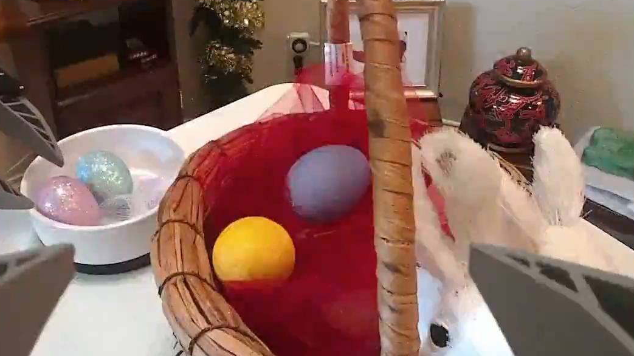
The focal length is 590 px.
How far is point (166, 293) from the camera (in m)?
0.28
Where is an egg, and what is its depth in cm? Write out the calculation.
Position in the image: (253, 251)
Edge pixels: (212, 250), (294, 248)
Apparent span = √((294 - 212)² + (250 - 248)²) = 82 px
Real span ≈ 4.1 cm
Depth = focal length · real span / apparent span = 590 · 4.1 / 82 = 29.5 cm
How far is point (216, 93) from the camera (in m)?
1.57
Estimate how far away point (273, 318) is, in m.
0.28
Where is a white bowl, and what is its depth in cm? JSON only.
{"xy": [150, 155], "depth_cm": 53.4}
